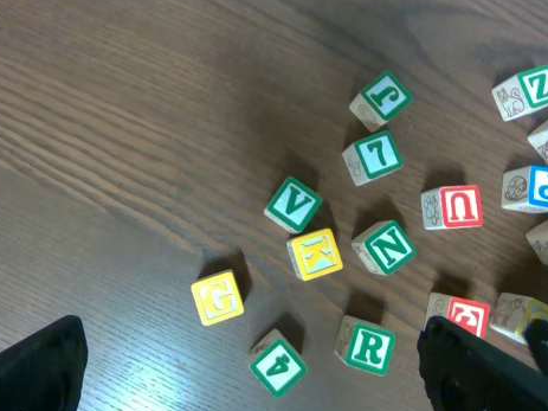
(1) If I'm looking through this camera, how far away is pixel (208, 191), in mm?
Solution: 300
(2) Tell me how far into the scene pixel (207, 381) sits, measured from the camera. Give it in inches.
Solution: 11
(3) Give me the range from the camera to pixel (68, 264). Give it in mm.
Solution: 283
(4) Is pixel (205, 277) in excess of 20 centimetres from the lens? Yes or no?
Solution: yes
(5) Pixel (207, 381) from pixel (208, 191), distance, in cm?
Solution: 14
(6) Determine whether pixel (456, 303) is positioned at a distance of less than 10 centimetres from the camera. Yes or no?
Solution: no
